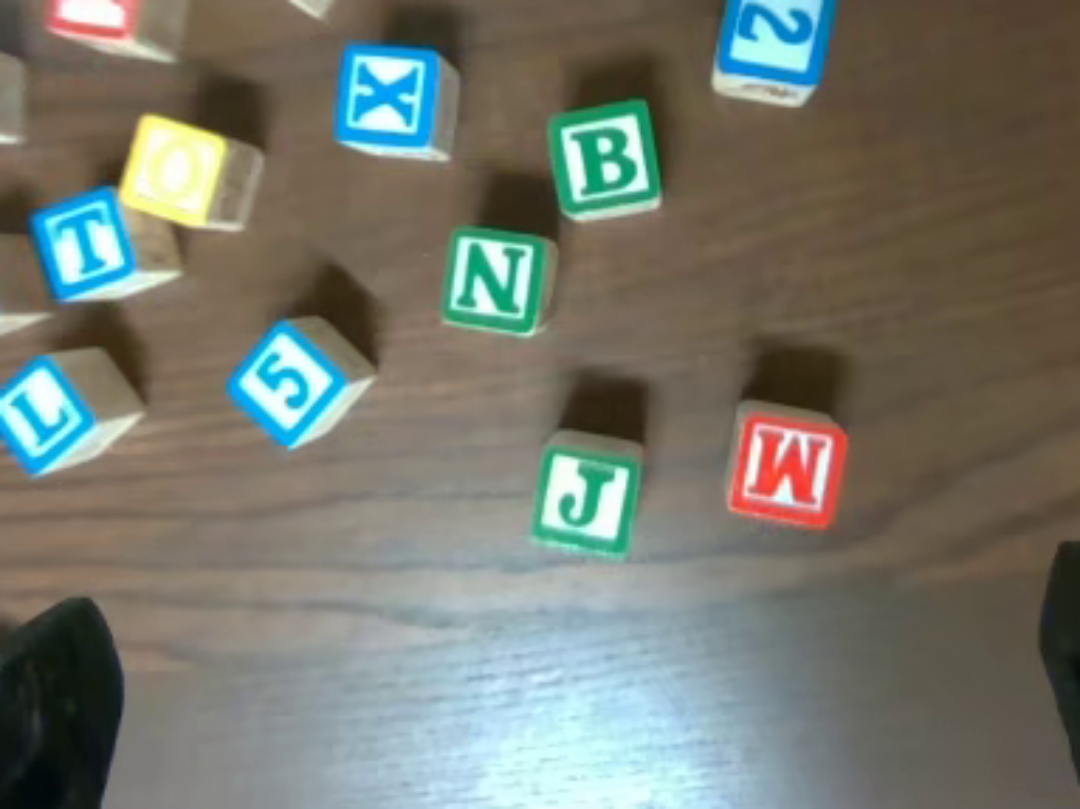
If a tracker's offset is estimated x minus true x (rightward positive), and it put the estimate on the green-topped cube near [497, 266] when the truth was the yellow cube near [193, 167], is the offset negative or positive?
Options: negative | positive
positive
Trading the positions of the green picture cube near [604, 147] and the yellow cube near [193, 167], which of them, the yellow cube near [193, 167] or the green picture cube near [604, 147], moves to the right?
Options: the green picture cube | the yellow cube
the yellow cube
